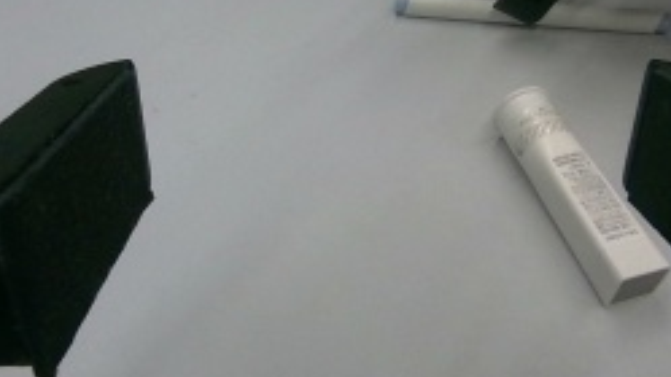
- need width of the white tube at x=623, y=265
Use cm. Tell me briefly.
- Looks like 2.2 centimetres.
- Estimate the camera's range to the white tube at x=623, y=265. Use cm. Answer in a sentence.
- It's roughly 19.0 centimetres from the lens.
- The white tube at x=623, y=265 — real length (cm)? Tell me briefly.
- Best guess, 9.0 centimetres.
